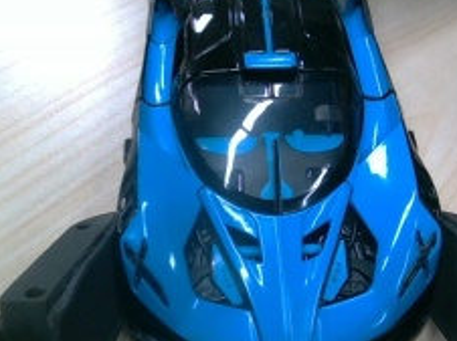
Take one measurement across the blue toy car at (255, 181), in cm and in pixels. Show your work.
Actual size ~ 6.0 cm
Edge pixels: (124, 181), (429, 181)
Size in the image = 429 - 124 = 305 px
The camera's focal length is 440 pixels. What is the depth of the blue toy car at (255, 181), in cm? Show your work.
Distance = focal length * actual size / size in the image = 440 * 6.0 / 305 = 8.7 cm
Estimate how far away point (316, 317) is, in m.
0.08
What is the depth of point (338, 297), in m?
0.08
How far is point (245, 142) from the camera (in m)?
0.09
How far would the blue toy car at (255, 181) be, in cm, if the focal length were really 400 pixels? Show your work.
Distance = focal length * actual size / size in the image = 400 * 6.0 / 305 = 7.9 cm
